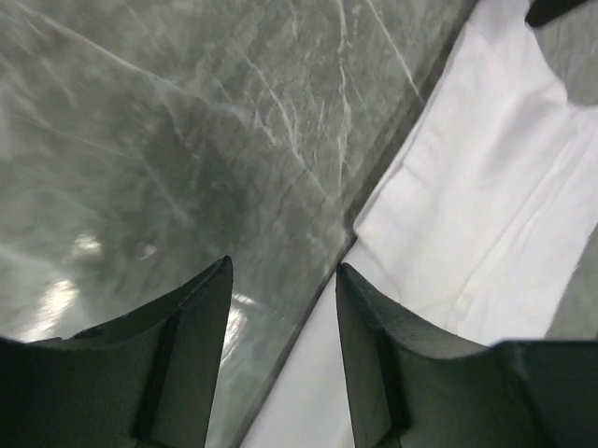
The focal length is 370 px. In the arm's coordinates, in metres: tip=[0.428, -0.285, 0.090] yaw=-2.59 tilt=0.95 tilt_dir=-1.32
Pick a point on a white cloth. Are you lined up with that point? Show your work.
White cloth: at (476, 223)
Where the gripper would land, going straight down: (241, 256)
Gap right in the image ≈ 0.173 m
Gap up in the image ≈ 0.023 m
Image right, in the arm's axes = (cos(yaw), sin(yaw)) = (cos(-2.59), sin(-2.59)) = (-0.852, -0.524)
Image up, in the arm's axes = (-sin(yaw), cos(yaw)) = (0.524, -0.852)
Move = gap right * image right + gap up * image up = 0.173 * (-0.852, -0.524) + 0.023 * (0.524, -0.852) = (-0.135, -0.110) m
New position = tip + move = (0.428, -0.285) + (-0.135, -0.110) = (0.293, -0.395) m
Distance to move = sqrt((-0.135)^2 + (-0.110)^2) = 0.174 m
Lined up (within 0.02 m)? 0.174 >= 0.02, so no
